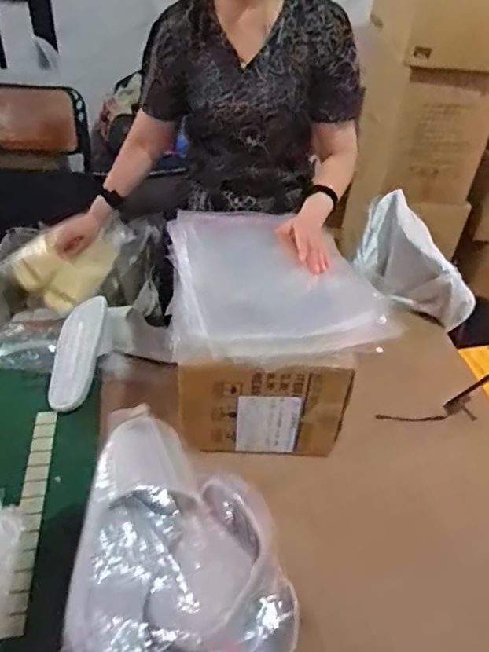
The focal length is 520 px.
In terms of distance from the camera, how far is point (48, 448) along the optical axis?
91.3cm

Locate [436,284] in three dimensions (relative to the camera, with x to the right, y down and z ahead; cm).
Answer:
(43.6, -9.4, 116.8)

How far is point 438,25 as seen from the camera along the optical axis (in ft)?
5.076

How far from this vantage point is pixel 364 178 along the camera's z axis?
6.375 feet

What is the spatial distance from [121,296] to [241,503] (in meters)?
0.834

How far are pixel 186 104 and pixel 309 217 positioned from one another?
0.365m

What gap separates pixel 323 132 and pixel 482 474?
76.0cm

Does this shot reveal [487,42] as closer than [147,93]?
No

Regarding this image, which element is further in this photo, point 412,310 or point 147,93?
point 412,310

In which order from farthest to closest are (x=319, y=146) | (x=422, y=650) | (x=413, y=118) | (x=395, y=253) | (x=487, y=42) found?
(x=413, y=118), (x=487, y=42), (x=395, y=253), (x=319, y=146), (x=422, y=650)

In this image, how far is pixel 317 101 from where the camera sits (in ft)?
3.407

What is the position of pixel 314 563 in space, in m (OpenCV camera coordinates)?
(0.141, 0.483, 1.047)

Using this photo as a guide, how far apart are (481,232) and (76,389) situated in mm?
1825

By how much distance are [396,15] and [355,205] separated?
0.641 metres

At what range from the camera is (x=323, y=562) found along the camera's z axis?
41.06 inches

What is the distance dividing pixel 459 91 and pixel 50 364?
150.0 cm

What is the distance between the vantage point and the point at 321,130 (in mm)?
1074

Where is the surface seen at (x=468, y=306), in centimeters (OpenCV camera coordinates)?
(49.8, -4.3, 114.4)

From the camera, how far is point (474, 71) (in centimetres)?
160.7

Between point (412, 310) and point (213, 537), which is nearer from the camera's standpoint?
point (213, 537)

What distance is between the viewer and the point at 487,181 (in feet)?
6.468

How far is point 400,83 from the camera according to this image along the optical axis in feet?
5.600

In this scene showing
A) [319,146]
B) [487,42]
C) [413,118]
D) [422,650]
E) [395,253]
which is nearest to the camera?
[422,650]
